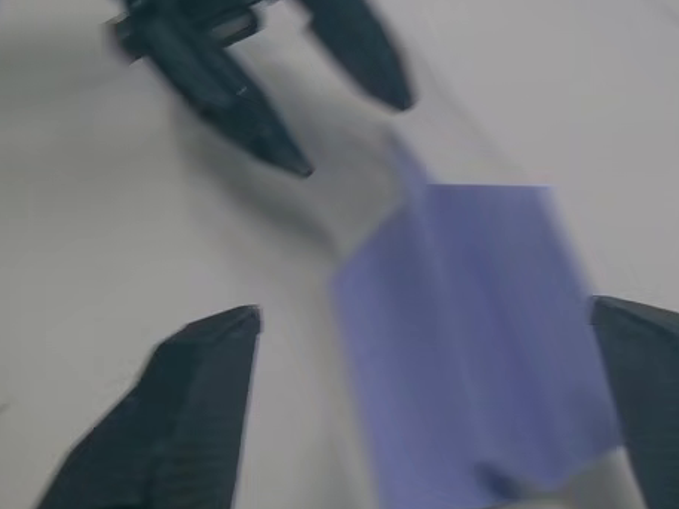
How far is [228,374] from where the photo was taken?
8.6cm

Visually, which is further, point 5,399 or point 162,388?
point 5,399

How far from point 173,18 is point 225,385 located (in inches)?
5.81

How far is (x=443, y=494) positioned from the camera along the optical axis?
6.06 inches

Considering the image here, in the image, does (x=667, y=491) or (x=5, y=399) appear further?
(x=5, y=399)

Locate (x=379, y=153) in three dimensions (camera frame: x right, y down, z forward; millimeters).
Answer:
(17, -42, 244)

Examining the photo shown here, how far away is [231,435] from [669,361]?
0.061 m

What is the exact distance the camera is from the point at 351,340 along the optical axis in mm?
190

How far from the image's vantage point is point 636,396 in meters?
0.082

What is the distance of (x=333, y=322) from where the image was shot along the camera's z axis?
19.5 centimetres

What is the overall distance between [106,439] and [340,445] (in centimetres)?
11.7

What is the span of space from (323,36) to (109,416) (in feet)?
0.596

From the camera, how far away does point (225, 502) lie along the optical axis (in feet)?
0.270

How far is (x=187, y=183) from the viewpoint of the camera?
237mm

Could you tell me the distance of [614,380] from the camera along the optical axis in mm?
90

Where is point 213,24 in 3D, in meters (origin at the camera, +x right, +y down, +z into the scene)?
(-0.044, -0.081, 0.208)

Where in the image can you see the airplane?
[476,352]
